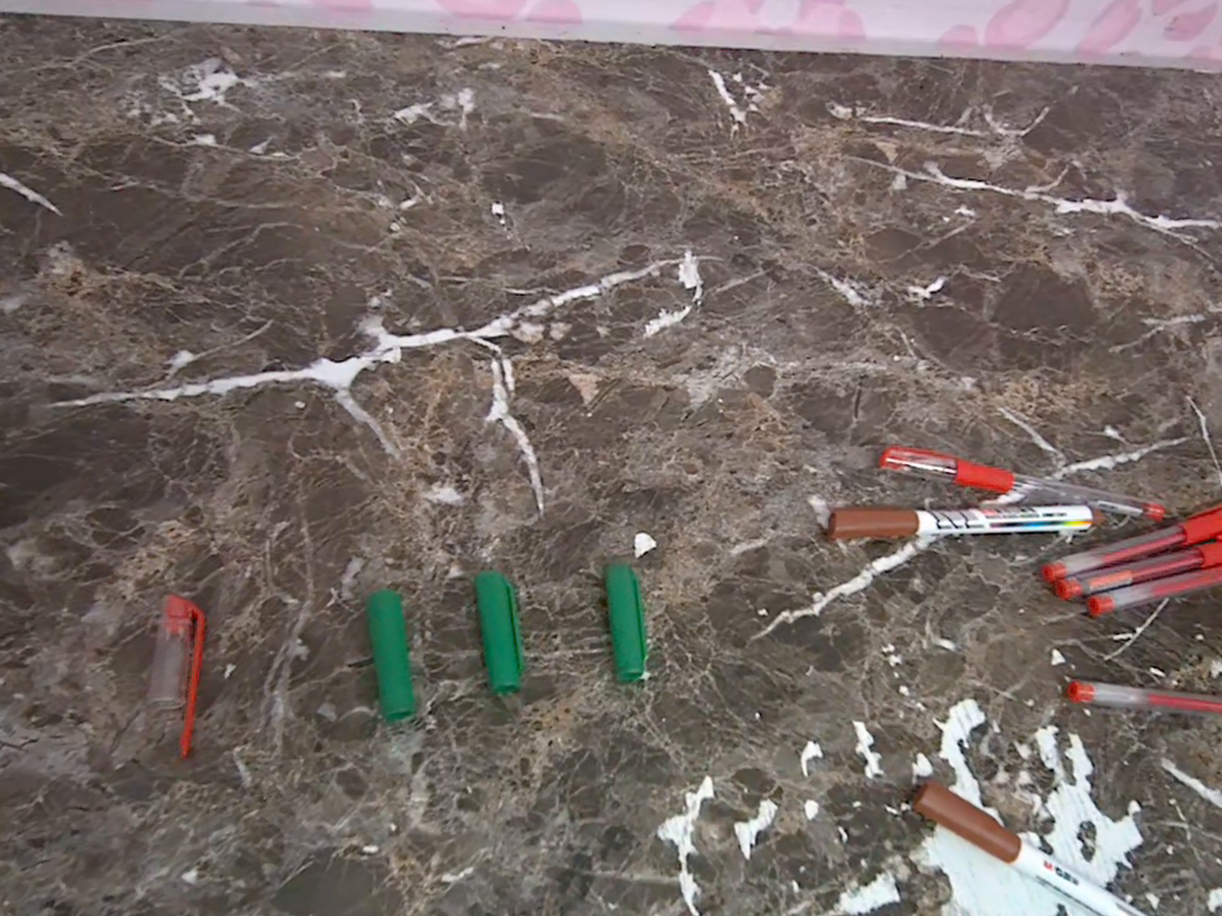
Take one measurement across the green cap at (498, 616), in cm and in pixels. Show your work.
Actual size ≈ 4.2 cm
Edges: (493, 572), (508, 693)
Apparent size = √((508 − 493)² + (693 − 572)²) = 122 px
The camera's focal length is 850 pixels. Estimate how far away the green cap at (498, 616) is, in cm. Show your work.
Distance from the camera = focal length × actual size / apparent size = 850 × 4.2 / 122 = 29.3 cm
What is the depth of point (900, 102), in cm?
52.4
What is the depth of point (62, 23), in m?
0.40
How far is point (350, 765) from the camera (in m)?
0.29
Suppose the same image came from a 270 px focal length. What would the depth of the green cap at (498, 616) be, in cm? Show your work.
Distance from the camera = focal length × actual size / apparent size = 270 × 4.2 / 122 = 9.3 cm
